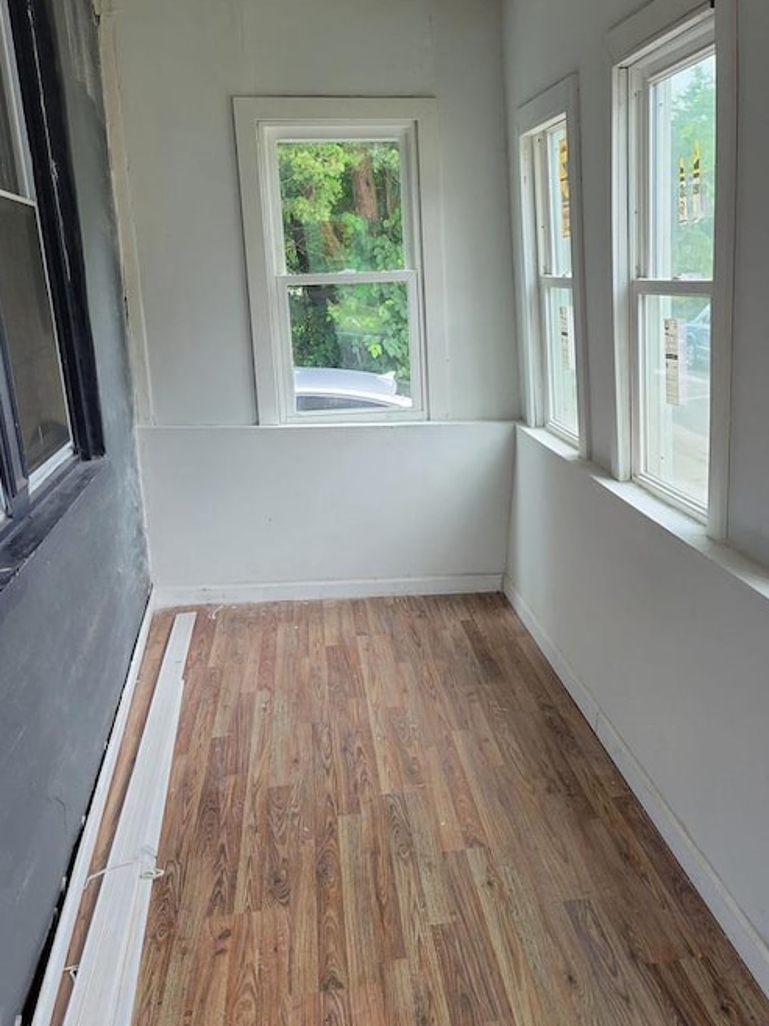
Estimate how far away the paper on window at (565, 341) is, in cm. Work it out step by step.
Edges: (564, 304), (568, 369)
Real size ≈ 26.4 cm
Apparent size = √((568 − 564)² + (369 − 304)²) = 65 px
Focal length ≈ 890 px
Depth = focal length × real size ÷ apparent size = 890 × 26.4 ÷ 65 = 361.5 cm
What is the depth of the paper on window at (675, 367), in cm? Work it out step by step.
Edges: (672, 318), (675, 406)
Real size ≈ 25.2 cm
Apparent size = √((675 − 672)² + (406 − 318)²) = 88 px
Depth = focal length × real size ÷ apparent size = 890 × 25.2 ÷ 88 = 254.9 cm
